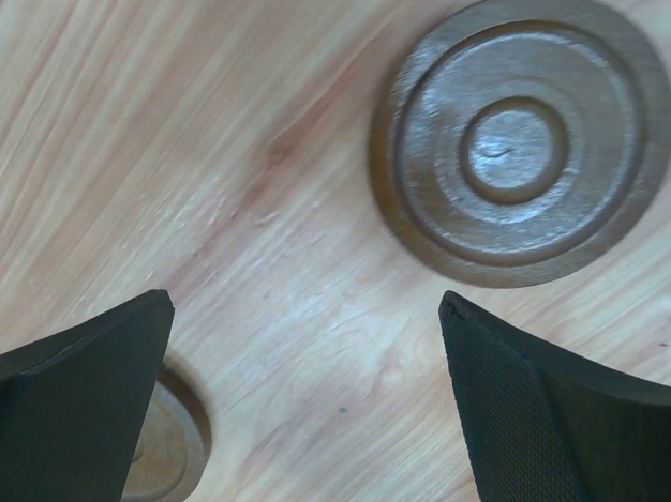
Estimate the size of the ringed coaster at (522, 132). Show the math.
Physical size ≈ 10.8 cm
Opposite edges: (417, 46), (627, 231)
Apparent size = √((627 − 417)² + (231 − 46)²) = 280 px
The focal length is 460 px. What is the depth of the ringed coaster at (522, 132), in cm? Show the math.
Distance = focal length × physical size / apparent size = 460 × 10.8 / 280 = 17.7 cm
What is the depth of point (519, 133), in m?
0.172
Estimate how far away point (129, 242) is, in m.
0.211
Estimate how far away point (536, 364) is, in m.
0.086
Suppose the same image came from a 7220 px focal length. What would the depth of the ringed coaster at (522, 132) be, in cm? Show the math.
Distance = focal length × physical size / apparent size = 7220 × 10.8 / 280 = 278.5 cm
